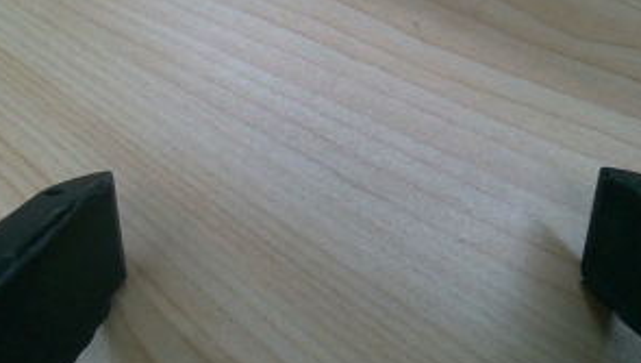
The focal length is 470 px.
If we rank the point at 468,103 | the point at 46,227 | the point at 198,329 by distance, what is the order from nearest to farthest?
the point at 46,227
the point at 198,329
the point at 468,103

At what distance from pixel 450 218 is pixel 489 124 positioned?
2.6 centimetres

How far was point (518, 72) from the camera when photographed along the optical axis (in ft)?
0.385

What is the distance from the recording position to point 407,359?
0.300 feet

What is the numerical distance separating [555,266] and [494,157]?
0.026m

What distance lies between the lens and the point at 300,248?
9.9cm

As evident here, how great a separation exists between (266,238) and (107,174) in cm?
3.5

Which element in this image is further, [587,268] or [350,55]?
[350,55]

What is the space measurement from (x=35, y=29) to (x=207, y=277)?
0.083m

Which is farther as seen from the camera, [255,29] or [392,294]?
[255,29]

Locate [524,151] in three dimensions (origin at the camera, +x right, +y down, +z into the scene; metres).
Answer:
(0.047, -0.007, 0.109)

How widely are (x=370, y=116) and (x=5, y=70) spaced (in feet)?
0.303

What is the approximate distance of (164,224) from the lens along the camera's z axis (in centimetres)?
10.1

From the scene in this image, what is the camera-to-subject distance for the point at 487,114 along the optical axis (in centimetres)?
11.2

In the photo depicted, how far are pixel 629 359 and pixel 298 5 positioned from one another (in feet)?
0.355

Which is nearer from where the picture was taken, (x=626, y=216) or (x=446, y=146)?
(x=626, y=216)

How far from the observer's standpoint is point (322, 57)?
0.387 feet

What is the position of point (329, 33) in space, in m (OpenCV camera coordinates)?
(0.002, -0.039, 0.121)

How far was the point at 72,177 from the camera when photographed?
105 mm

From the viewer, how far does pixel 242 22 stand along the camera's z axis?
122mm

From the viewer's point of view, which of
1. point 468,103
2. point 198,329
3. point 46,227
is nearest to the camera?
point 46,227

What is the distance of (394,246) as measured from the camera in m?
0.100

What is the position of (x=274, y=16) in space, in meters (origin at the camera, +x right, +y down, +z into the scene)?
(-0.012, -0.044, 0.123)
